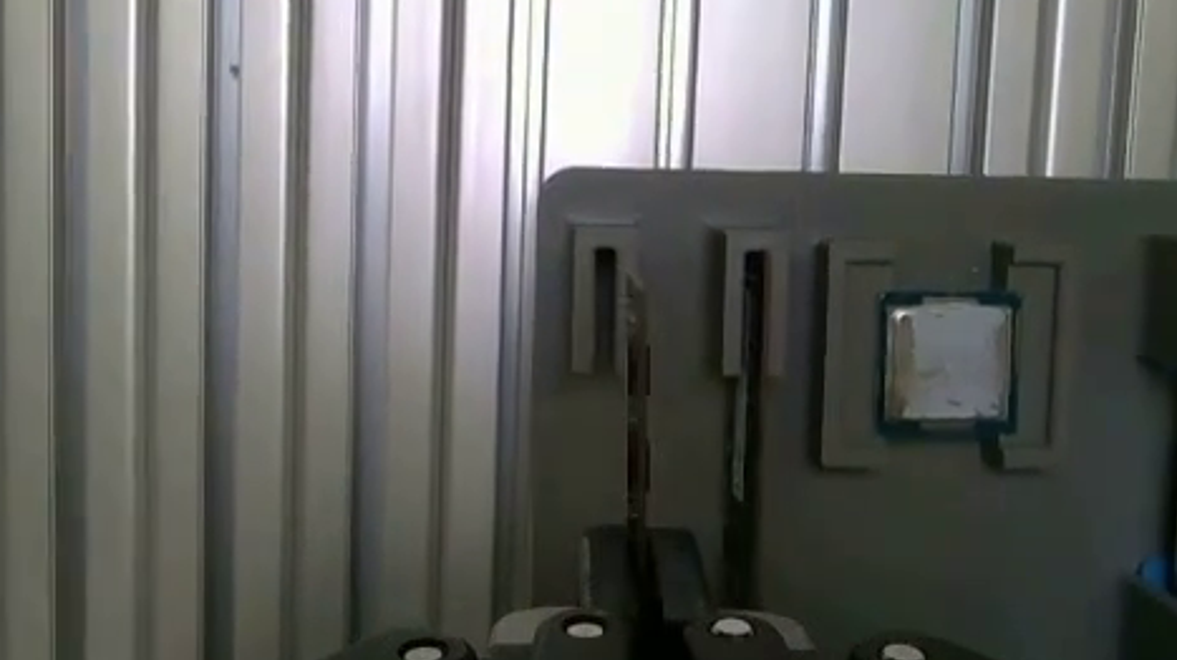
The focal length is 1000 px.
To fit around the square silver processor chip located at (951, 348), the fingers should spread 0.032 m.
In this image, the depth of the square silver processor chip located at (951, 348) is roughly 0.247 m.
